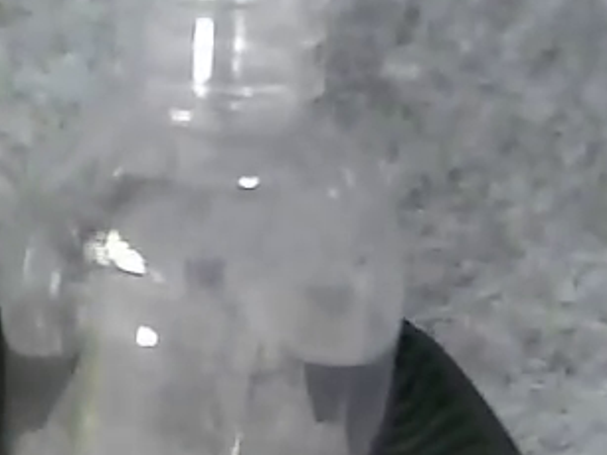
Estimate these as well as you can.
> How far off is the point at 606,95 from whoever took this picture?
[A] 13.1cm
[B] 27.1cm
[A]
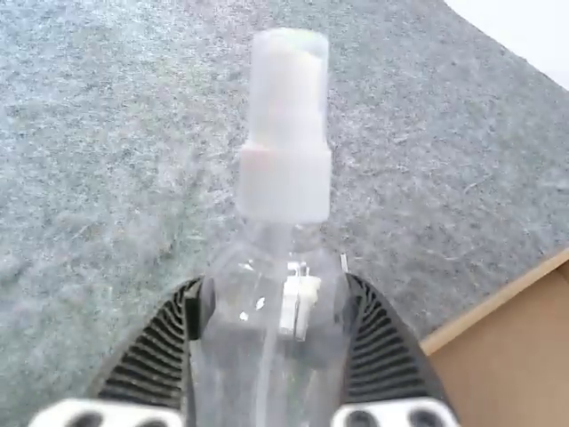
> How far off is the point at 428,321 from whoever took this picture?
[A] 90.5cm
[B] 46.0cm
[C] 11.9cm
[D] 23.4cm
[D]
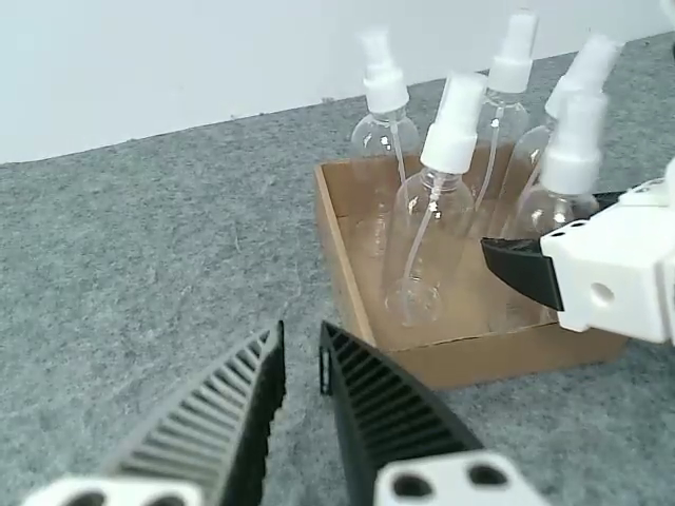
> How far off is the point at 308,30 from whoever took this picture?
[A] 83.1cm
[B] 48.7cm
[B]
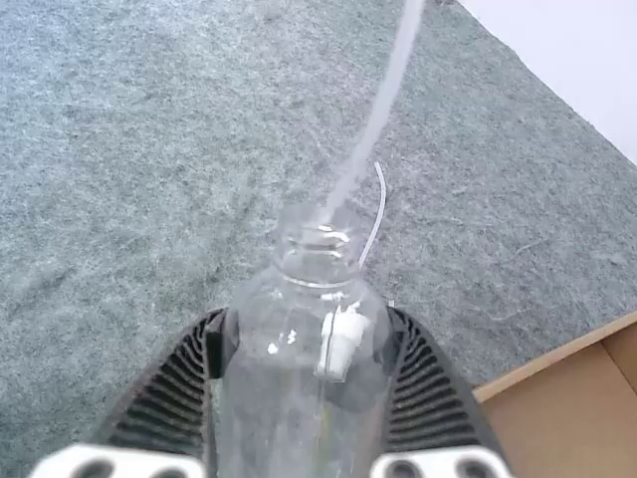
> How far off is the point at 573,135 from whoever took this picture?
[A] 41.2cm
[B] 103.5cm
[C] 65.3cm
[A]
